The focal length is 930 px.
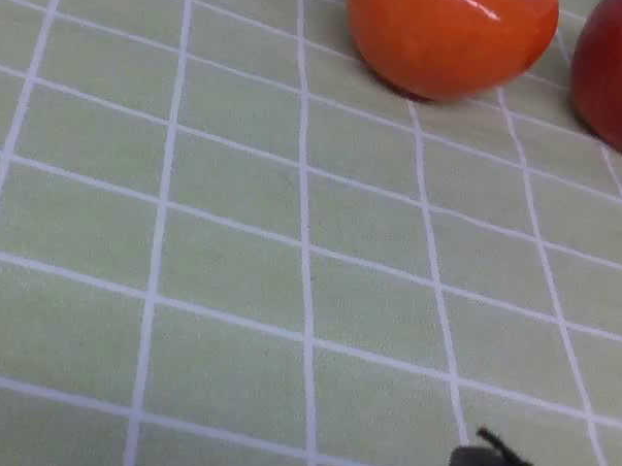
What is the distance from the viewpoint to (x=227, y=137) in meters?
0.302

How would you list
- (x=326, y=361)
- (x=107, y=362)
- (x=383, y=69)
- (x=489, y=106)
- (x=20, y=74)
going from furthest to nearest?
(x=489, y=106)
(x=383, y=69)
(x=20, y=74)
(x=326, y=361)
(x=107, y=362)

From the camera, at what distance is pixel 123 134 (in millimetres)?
281

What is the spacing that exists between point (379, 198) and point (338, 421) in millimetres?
96

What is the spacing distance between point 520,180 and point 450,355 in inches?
4.19

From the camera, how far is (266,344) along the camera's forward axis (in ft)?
0.813

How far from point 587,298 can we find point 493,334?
5.2cm

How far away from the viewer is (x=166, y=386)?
22.4 centimetres

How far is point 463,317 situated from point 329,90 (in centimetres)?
10.5

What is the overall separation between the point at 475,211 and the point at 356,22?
0.276ft

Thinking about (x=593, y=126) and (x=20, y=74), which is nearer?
(x=20, y=74)

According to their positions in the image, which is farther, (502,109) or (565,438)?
(502,109)

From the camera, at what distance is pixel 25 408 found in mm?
203

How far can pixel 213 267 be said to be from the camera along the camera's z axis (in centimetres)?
25.9

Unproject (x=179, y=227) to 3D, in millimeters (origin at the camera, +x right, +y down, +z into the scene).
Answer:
(-37, -2, 264)

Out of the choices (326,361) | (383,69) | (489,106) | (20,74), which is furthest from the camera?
(489,106)

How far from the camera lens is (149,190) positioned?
0.884ft

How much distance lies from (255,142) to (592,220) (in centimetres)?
13.8

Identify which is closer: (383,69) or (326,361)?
(326,361)

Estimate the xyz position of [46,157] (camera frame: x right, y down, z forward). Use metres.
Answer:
(-0.075, -0.022, 0.261)

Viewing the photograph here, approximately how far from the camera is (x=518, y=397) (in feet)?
0.907

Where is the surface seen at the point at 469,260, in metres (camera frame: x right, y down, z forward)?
(0.052, 0.009, 0.312)

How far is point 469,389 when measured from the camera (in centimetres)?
27.0
